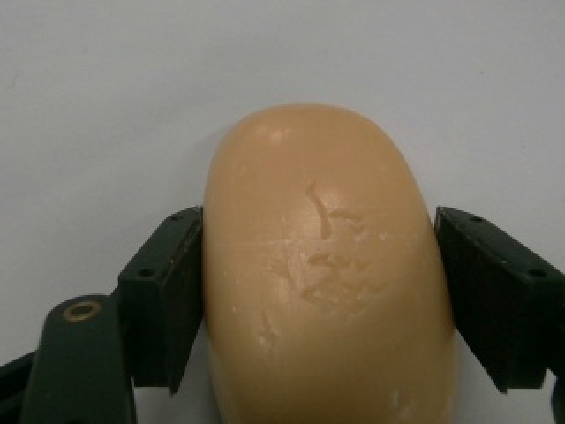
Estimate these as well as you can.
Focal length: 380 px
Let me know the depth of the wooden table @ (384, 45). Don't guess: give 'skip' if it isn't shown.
skip
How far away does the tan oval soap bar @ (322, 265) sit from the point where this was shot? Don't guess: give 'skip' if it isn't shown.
3.0 inches.
